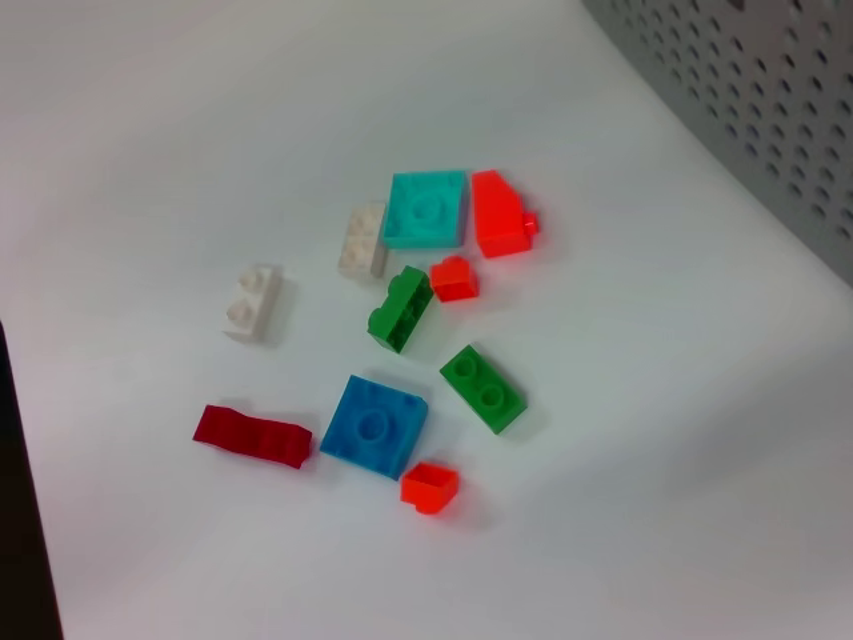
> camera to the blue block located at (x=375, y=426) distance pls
11.8 in.
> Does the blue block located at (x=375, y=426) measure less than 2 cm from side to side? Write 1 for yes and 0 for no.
0
